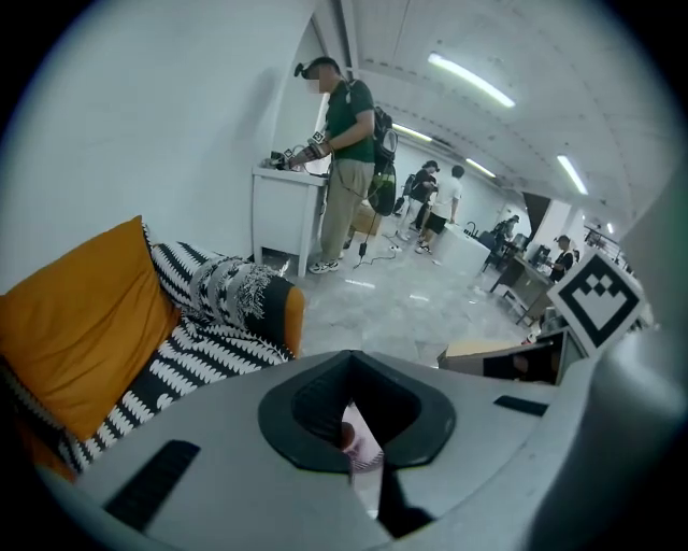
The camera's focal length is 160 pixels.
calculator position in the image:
Not in frame
